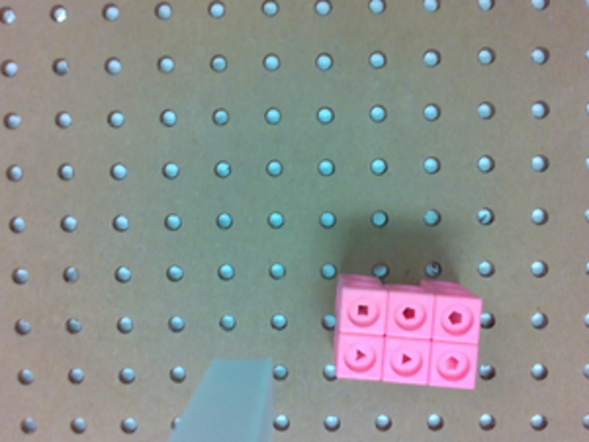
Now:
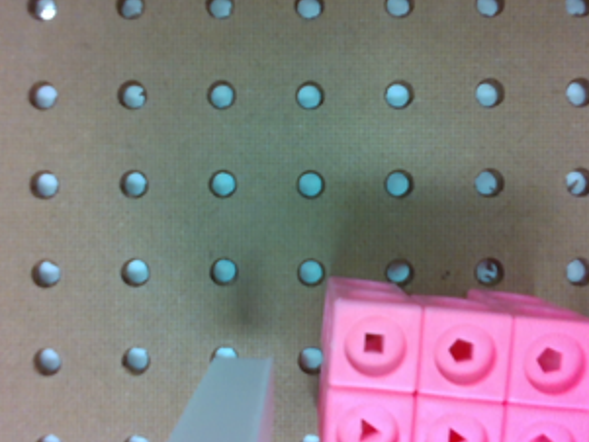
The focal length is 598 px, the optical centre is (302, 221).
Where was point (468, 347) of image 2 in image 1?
[413, 311]
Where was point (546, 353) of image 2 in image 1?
[453, 313]
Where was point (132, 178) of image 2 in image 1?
[222, 217]
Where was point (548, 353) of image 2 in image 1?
[454, 313]
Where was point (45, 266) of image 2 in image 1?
[174, 269]
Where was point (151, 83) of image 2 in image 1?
[233, 162]
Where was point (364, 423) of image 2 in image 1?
[358, 351]
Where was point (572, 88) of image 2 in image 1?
[482, 160]
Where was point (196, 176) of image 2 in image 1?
[260, 216]
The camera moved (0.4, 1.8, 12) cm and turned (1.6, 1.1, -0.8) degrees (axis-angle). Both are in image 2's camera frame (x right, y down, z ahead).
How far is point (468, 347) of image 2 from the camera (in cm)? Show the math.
Match in image 1: (413, 311)
Lens distortion: small
With the camera's turn undone = (413, 311) rotated by (-1.6, -1.1, 0.8) degrees = (400, 329)
Parallax in x = 400 - 468 = -68 px
Pixels from centre = 400 - 302 = 98 px
Depth = (focal length · move right - pixels from centre · move ahead) / parallax = (598 · 0.4 - 98 · 12) / (-68) = (239.2 - 1176) / (-68) = -936.8 / (-68) = 13.8 cm
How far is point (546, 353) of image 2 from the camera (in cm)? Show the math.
Match in image 1: (453, 313)
Lens distortion: small
With the camera's turn undone = (453, 313) rotated by (-1.6, -1.1, 0.8) degrees = (440, 332)
Parallax in x = 440 - 546 = -106 px
Pixels from centre = 440 - 302 = 138 px
Depth = (focal length · move right - pixels from centre · move ahead) / parallax = (598 · 0.4 - 138 · 12) / (-106) = (239.2 - 1656) / (-106) = -1416.8 / (-106) = 13.4 cm
